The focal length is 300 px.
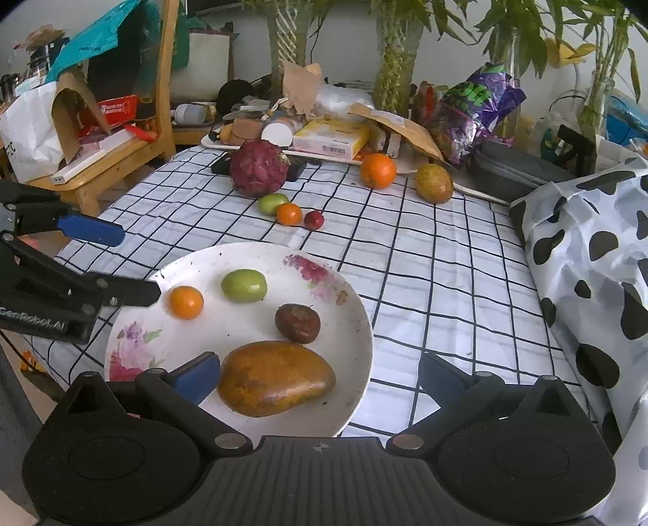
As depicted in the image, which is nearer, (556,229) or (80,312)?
(80,312)

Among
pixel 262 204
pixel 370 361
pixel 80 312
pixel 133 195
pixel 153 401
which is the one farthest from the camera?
pixel 133 195

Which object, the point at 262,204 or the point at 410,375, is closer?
the point at 410,375

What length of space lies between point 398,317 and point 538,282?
189 mm

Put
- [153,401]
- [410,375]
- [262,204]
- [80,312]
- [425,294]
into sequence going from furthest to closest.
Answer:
[262,204], [425,294], [410,375], [80,312], [153,401]

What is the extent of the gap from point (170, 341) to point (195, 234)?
6.10 inches

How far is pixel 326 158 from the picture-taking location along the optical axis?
457 mm

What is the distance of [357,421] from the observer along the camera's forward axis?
19.7 cm

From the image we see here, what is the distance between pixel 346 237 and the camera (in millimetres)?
342

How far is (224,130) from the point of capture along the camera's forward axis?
0.50m

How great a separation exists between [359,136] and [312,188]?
0.521 ft

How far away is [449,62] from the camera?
778 mm

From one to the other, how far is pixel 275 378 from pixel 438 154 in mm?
434

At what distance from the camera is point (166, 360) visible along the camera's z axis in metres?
0.22

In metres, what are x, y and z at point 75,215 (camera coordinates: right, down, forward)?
(-0.166, -0.045, 0.153)

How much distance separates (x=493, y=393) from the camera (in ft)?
0.23

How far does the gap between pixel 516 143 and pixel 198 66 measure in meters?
1.00

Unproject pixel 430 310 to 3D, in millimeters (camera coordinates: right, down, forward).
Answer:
(102, 26, 267)

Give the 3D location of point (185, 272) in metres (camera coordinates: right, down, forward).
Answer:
(-0.123, -0.009, 0.260)

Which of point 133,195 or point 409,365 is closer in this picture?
point 409,365

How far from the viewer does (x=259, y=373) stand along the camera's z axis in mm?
175

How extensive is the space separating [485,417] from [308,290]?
8.17 inches

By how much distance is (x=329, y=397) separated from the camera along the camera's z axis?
19.6cm
